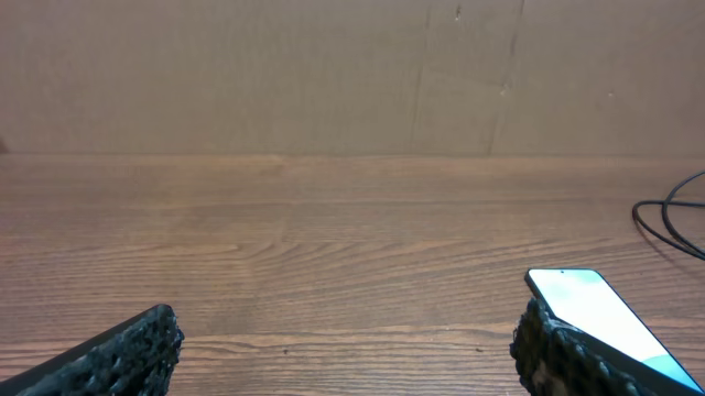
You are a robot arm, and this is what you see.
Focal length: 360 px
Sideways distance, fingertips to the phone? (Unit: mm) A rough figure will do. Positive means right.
215
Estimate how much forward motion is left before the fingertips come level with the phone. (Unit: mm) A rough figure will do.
183
